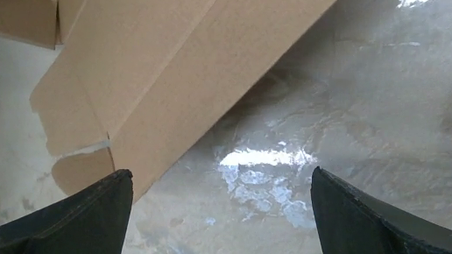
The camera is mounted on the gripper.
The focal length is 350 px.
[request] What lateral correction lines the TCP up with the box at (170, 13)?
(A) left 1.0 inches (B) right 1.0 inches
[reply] (A)
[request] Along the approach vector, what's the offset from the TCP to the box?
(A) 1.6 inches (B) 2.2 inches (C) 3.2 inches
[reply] (C)
